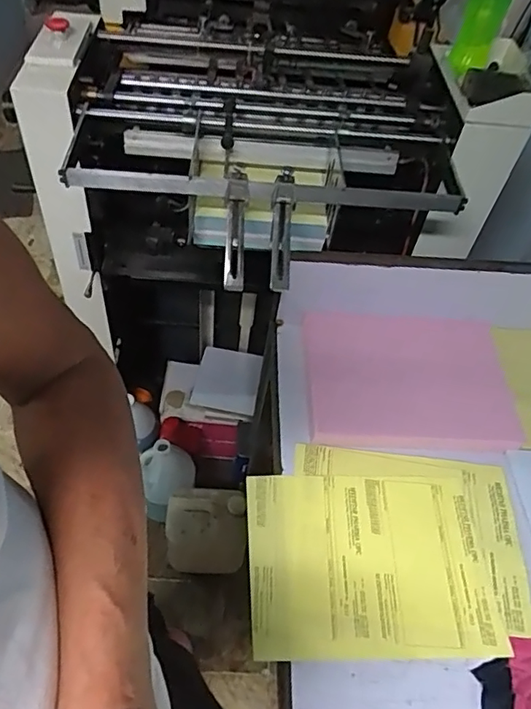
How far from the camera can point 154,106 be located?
0.93m

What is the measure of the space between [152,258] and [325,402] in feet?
1.61

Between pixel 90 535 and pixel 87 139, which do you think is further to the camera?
pixel 87 139

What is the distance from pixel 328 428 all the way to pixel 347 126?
1.861 ft

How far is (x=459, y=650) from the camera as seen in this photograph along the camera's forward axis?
1.881 feet

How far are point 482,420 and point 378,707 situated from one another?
38.1 cm

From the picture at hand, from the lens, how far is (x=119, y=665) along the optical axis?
9.43 inches

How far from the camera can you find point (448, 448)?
731 mm

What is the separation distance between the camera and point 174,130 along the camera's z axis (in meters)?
0.93

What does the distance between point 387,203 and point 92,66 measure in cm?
60.3

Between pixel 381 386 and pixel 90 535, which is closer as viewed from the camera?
pixel 90 535

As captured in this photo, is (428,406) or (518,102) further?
(518,102)

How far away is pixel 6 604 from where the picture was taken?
0.748 ft

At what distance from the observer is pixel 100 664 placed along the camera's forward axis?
0.768 ft

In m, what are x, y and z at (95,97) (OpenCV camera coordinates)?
(-0.288, -0.430, 0.919)

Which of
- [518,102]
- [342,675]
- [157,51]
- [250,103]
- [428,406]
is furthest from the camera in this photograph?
[157,51]

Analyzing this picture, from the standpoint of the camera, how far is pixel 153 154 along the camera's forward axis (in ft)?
3.08

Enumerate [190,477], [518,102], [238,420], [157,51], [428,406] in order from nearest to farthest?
[428,406], [518,102], [157,51], [190,477], [238,420]

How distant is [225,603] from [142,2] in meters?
1.50

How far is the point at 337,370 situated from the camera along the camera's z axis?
2.455ft

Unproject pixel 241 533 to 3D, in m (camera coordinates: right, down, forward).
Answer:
(-0.056, 0.408, 1.199)

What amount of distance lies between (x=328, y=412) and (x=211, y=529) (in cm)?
61.4

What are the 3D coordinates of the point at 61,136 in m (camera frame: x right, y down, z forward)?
(-0.333, -0.352, 0.884)
